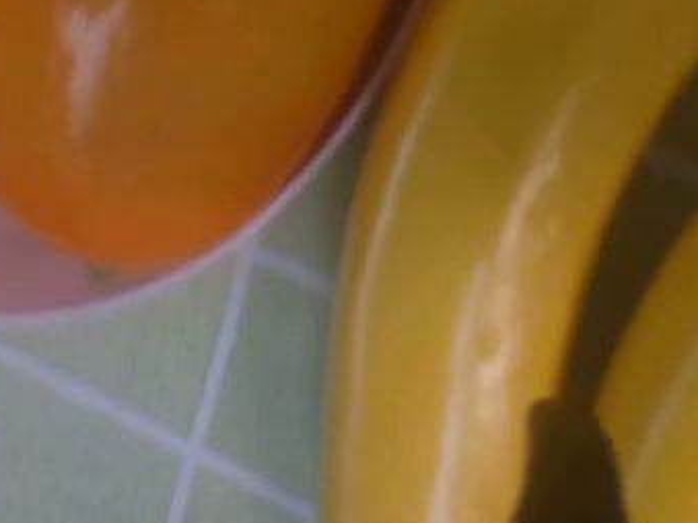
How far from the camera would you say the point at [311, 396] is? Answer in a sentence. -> Along the camera's viewing axis, the point at [311, 396] is 21.0 cm out.
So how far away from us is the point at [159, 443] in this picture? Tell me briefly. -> The depth of the point at [159, 443] is 22.5 cm.
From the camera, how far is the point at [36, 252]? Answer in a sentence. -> The distance between the lens and the point at [36, 252] is 21.5 cm.
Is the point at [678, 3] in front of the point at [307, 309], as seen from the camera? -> yes
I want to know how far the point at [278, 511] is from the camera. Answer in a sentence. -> The camera sees the point at [278, 511] at a depth of 21.7 cm.
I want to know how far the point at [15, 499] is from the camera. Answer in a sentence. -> From the look of it, the point at [15, 499] is 24.0 cm from the camera.
